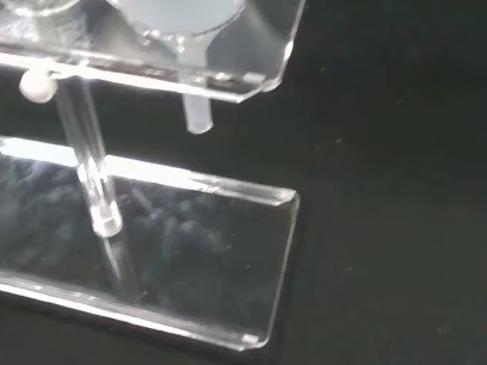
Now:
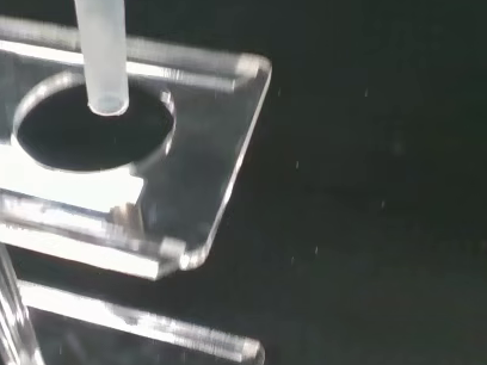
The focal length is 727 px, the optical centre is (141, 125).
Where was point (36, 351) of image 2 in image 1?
[113, 201]
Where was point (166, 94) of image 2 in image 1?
out of view
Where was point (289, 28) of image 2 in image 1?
out of view
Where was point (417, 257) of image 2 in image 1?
[427, 121]
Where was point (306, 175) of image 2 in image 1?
[332, 58]
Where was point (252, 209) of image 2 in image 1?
[285, 87]
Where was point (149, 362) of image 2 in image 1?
[203, 208]
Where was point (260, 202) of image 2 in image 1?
[292, 81]
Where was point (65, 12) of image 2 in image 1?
out of view
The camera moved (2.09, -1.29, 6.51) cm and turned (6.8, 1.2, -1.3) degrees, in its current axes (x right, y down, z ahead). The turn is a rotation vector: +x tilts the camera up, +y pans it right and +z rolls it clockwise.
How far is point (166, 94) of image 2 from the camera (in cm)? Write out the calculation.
Same point in image 1: out of view, so can't triangulate
Depth ≈ 20.4 cm
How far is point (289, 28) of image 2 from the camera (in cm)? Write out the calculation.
Same point in image 1: out of view, so can't triangulate
Depth ≈ 52.5 cm
